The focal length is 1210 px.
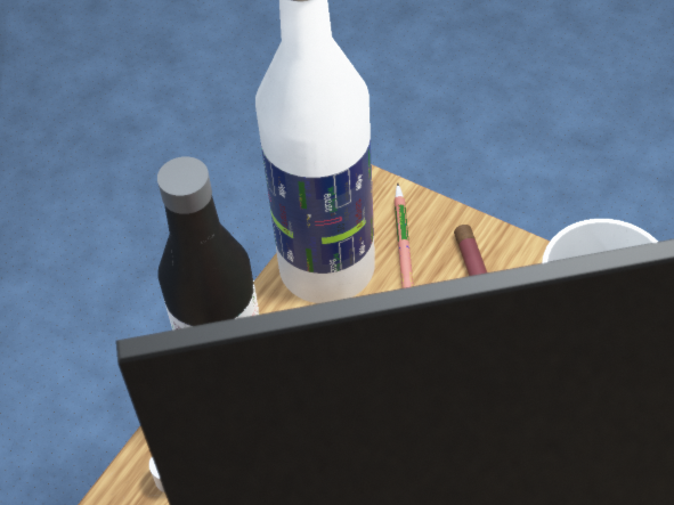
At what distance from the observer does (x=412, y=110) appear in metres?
2.049

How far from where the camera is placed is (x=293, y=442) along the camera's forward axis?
1.305ft

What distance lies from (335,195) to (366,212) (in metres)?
0.050

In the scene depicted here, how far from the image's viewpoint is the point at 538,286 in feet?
1.154

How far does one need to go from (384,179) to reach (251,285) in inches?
9.76

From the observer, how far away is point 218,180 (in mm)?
1974

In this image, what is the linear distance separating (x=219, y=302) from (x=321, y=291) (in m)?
0.163

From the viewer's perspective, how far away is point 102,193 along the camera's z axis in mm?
1969

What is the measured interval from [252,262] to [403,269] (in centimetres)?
94.8

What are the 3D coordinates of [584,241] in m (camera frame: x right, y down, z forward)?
(0.172, -0.008, 0.836)

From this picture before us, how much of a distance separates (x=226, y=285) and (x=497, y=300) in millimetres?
429

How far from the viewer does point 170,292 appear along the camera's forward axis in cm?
77.2

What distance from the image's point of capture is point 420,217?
0.980 m

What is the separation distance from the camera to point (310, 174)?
2.664 feet

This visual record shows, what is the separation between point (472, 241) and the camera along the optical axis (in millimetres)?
946

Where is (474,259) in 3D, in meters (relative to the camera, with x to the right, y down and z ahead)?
(0.107, 0.005, 0.934)

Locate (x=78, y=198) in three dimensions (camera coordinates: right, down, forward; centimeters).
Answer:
(-41.7, -8.6, 196.4)

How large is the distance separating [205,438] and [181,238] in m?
0.363
